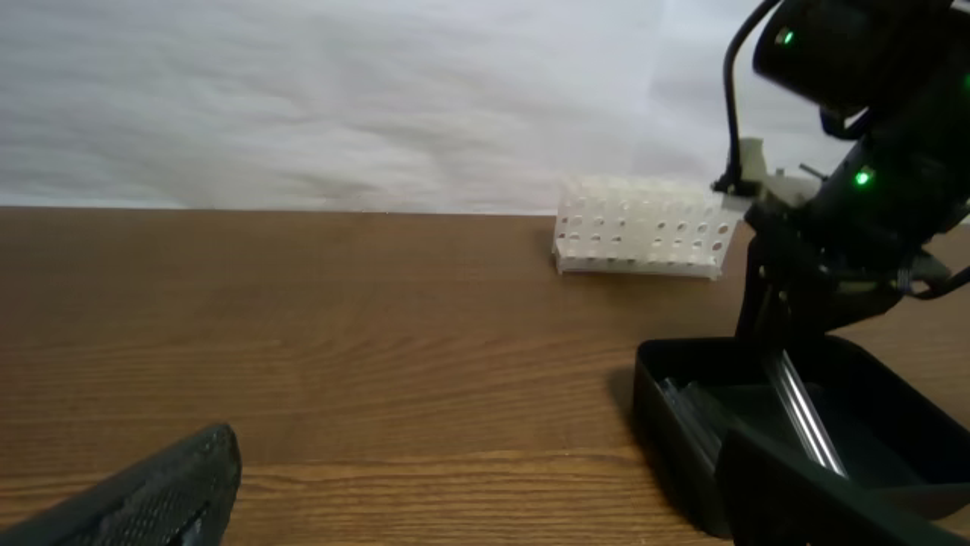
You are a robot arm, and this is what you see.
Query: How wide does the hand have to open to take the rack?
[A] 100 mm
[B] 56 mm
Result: [A]
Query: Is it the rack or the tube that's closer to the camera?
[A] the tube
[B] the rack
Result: [A]
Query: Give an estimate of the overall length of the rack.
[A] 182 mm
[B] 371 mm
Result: [A]
